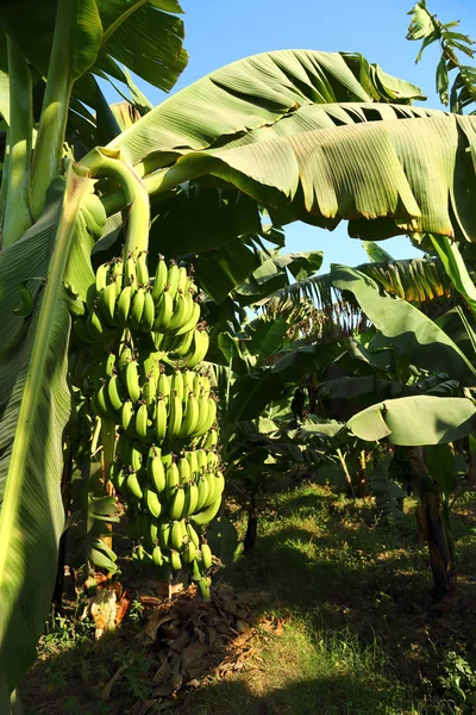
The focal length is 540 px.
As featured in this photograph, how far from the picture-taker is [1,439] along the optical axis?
1622mm

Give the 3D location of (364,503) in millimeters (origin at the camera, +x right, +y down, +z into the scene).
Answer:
(1674, 1925, 7168)

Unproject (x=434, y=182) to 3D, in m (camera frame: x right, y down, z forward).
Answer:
(0.87, -0.77, 2.40)

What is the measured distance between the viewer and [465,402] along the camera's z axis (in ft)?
10.0

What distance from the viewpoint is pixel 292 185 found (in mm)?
2197

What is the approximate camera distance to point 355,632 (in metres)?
3.95

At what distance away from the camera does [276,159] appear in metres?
2.30

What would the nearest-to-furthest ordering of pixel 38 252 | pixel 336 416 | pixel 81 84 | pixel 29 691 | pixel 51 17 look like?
pixel 38 252 < pixel 51 17 < pixel 81 84 < pixel 29 691 < pixel 336 416

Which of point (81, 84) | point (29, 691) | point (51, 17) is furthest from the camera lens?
point (29, 691)

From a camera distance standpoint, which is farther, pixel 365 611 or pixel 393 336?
pixel 365 611

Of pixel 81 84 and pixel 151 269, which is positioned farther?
pixel 151 269

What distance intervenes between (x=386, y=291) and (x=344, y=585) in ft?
8.55

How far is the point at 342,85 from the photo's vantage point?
3.11 m

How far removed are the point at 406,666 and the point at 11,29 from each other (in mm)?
4180

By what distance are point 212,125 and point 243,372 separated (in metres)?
3.14

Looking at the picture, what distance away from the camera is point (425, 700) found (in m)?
3.02

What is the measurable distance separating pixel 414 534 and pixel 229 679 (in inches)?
123

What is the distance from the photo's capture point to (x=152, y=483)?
1.85 meters

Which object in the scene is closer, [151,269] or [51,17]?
[51,17]

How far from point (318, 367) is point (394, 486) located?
4.22 ft

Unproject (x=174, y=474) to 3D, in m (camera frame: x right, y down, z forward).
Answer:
(-0.22, 0.40, 1.84)

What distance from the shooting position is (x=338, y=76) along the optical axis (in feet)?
9.95

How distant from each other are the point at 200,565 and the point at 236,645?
1976mm
